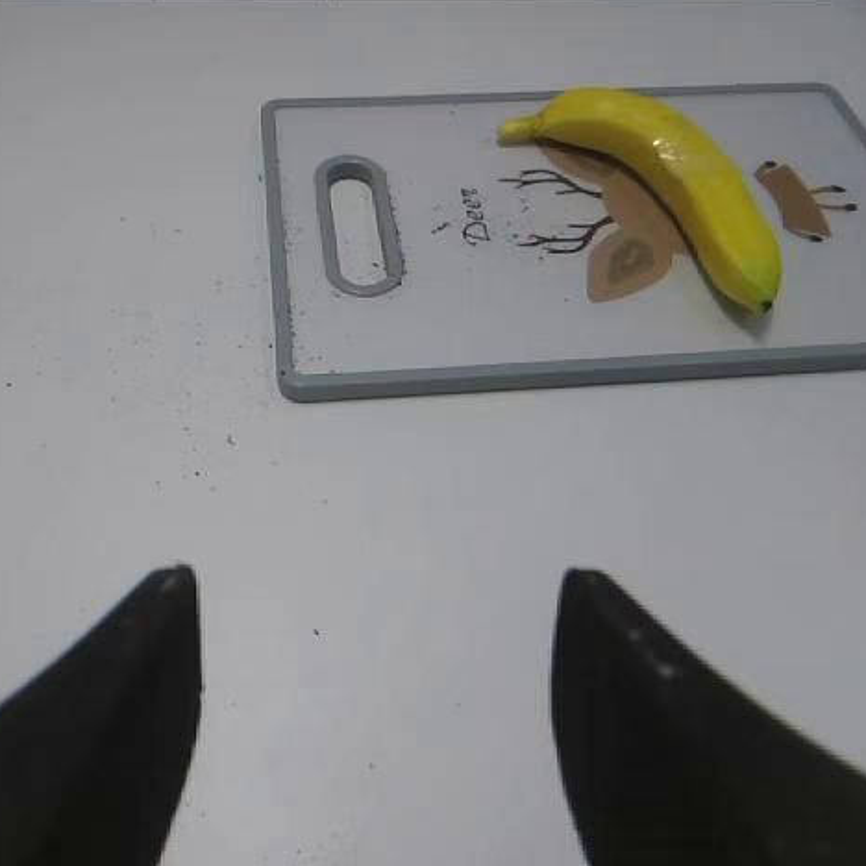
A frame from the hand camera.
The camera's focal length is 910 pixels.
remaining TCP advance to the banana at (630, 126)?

40.9 centimetres

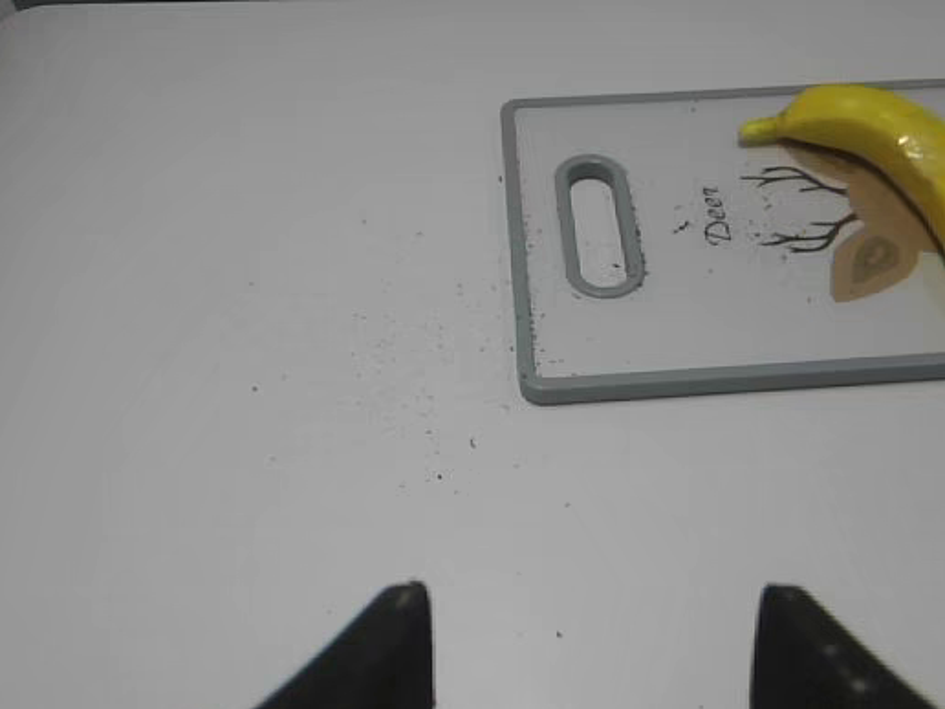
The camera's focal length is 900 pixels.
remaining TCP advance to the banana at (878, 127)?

39.9 centimetres

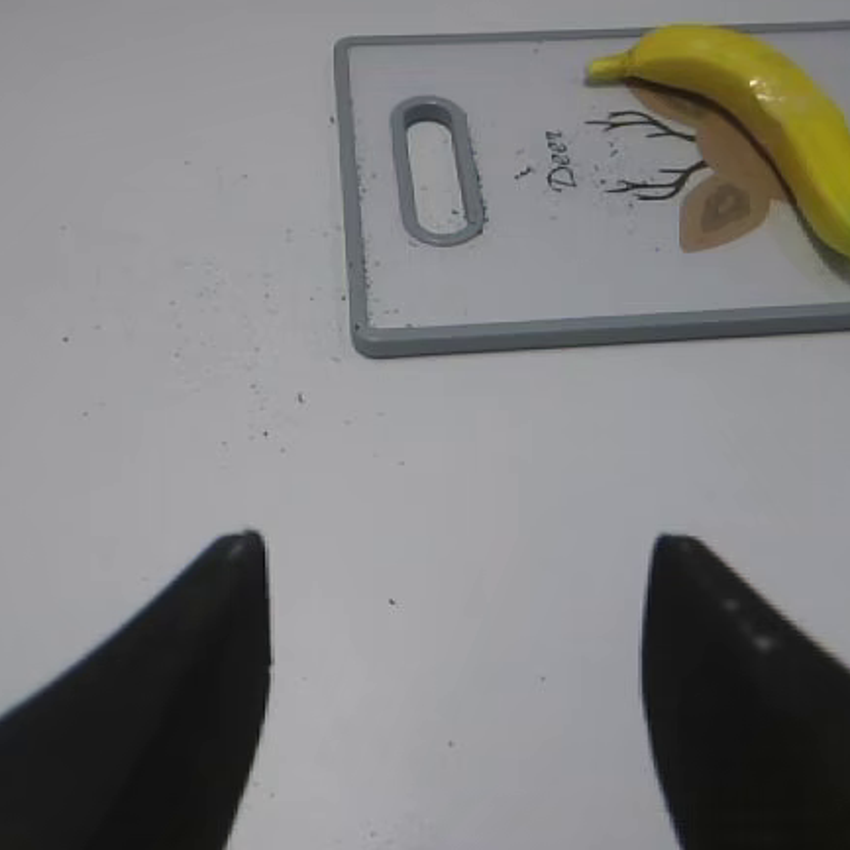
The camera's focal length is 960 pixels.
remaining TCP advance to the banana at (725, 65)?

40.9 centimetres

